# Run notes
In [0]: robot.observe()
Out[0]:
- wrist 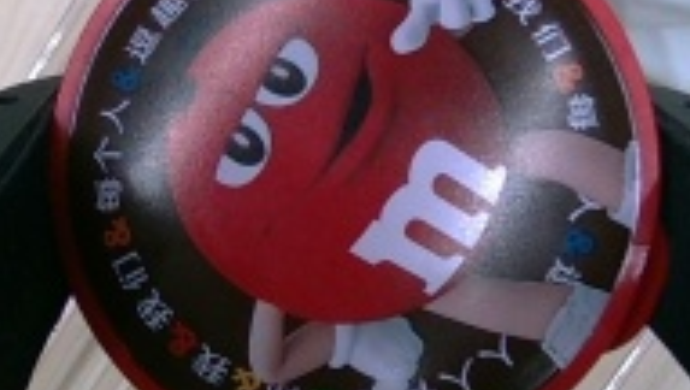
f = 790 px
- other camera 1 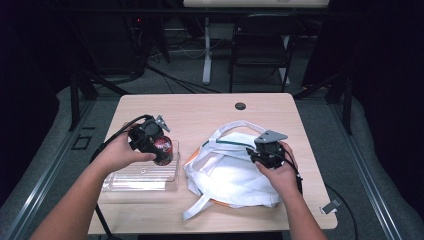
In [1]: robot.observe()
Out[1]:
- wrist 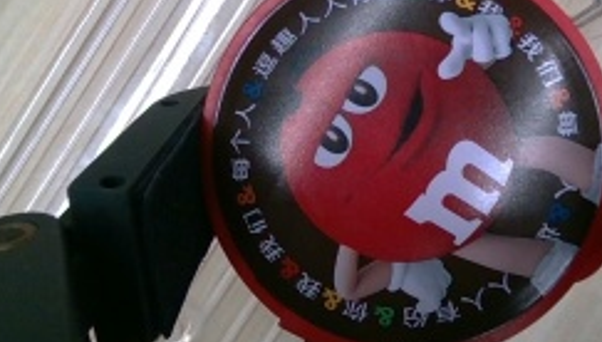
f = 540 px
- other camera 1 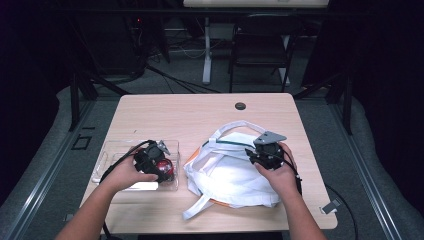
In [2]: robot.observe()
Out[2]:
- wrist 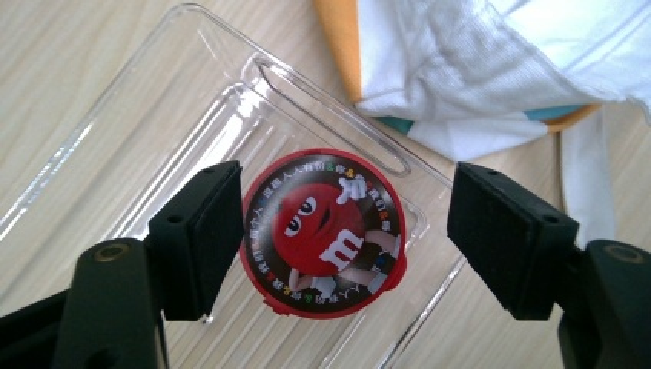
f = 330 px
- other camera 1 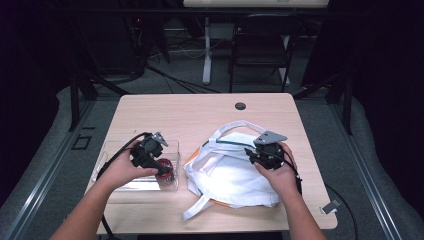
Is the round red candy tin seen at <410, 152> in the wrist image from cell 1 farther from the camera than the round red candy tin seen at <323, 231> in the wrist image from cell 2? No
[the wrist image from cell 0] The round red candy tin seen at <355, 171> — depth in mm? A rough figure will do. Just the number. 80
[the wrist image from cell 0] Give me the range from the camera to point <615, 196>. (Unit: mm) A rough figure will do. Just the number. 79
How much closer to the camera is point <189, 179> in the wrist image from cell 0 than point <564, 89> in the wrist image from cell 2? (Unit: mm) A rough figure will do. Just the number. 51
